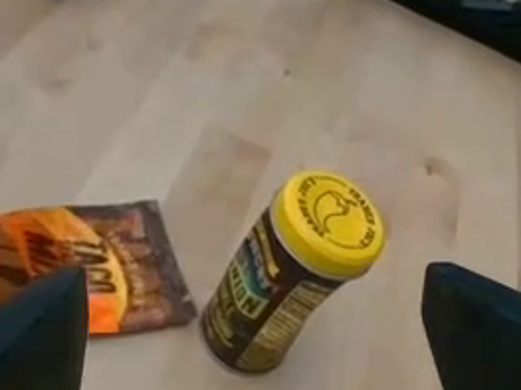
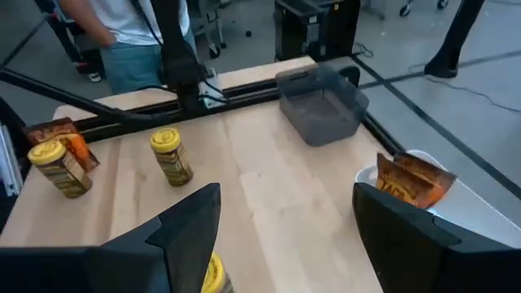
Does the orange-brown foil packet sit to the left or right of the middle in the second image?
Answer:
left
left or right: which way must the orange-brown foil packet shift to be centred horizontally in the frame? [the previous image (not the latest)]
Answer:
right
